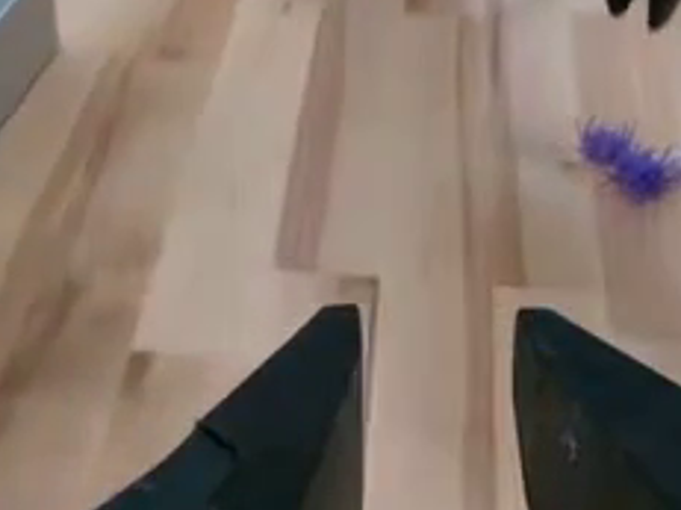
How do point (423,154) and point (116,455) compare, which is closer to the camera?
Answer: Point (116,455).
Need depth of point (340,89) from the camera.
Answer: 0.453 metres.
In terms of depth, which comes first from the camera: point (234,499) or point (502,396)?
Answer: Point (234,499).
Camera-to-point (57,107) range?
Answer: 0.439 metres.
